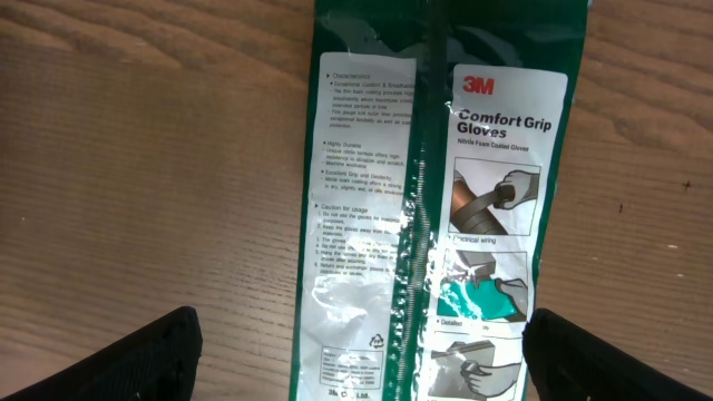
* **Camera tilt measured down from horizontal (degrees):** 84
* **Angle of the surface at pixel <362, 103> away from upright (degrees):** 79
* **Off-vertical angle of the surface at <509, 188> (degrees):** 77
